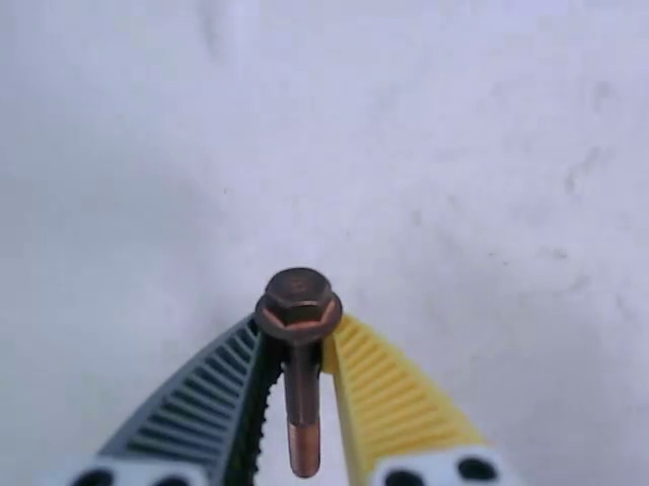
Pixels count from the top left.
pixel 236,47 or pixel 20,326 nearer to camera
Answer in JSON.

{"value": "pixel 236,47"}

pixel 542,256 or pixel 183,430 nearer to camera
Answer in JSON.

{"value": "pixel 183,430"}

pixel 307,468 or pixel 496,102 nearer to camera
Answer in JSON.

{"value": "pixel 307,468"}

